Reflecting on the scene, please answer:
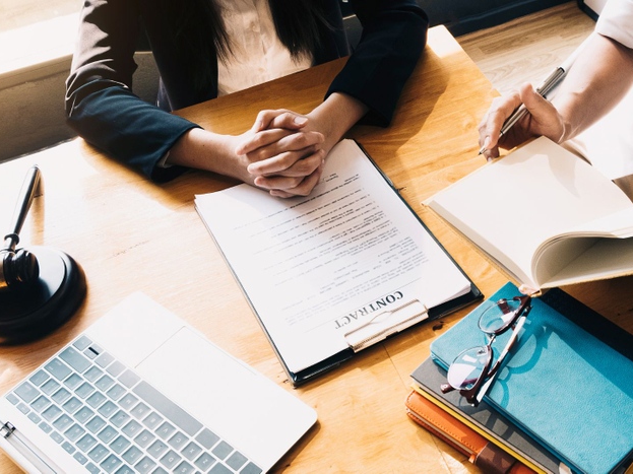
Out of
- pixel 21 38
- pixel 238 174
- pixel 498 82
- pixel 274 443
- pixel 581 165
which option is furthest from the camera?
pixel 498 82

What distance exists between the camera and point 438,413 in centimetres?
58

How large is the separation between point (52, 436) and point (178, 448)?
0.51 ft

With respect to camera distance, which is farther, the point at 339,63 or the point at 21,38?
the point at 21,38

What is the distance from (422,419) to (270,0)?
0.95 metres

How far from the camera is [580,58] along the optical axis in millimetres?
1016

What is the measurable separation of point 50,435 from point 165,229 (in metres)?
0.34

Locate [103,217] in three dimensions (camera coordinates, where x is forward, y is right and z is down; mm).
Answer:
(861, -356, -32)

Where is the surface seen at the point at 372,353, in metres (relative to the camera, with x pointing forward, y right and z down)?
(0.67, 0.07, 0.15)

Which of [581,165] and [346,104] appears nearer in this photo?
[581,165]

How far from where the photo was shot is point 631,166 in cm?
107

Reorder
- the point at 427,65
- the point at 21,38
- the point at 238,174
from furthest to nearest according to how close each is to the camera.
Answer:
the point at 21,38
the point at 427,65
the point at 238,174

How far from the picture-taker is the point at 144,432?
61 centimetres

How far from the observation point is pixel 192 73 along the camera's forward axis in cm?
118

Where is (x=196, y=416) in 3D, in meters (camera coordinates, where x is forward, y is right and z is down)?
(0.62, -0.14, 0.21)

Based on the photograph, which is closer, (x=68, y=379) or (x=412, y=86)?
(x=68, y=379)

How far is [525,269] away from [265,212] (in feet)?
1.33

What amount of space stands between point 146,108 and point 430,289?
0.62 meters

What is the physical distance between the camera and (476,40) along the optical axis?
2452 millimetres

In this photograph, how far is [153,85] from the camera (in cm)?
193

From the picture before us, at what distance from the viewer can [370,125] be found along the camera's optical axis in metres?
0.97

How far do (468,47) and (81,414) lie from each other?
2.32 metres

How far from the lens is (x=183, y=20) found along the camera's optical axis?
110cm
